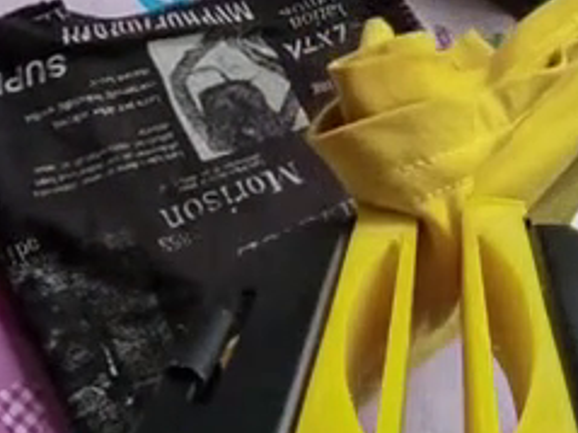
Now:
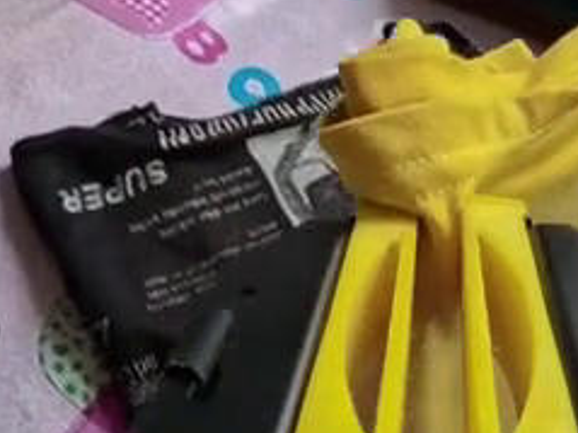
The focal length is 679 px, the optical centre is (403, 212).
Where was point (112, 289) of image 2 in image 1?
[2, 173]
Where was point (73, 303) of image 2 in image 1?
out of view
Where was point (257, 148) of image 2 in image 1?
[157, 51]
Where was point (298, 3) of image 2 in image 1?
out of view
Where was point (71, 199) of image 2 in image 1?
out of view
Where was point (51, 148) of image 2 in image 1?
out of view
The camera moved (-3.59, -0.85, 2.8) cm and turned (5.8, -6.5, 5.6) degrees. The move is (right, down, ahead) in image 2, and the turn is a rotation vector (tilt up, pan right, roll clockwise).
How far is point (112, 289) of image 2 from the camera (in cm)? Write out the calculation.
Match in image 1: (2, 173)
Lens distortion: too large to triangulate
Estimated depth ≈ 43.7 cm
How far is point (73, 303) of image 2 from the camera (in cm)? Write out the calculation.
Match in image 1: out of view, so can't triangulate
Estimated depth ≈ 43.7 cm
